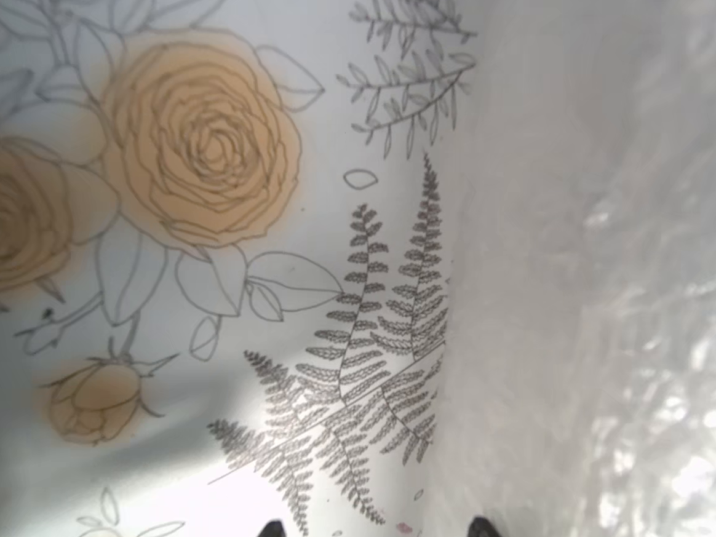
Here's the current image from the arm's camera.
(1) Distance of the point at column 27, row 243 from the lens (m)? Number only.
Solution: 0.081
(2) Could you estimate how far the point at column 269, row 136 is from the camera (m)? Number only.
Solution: 0.096
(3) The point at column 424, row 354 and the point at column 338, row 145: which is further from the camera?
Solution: point at column 424, row 354
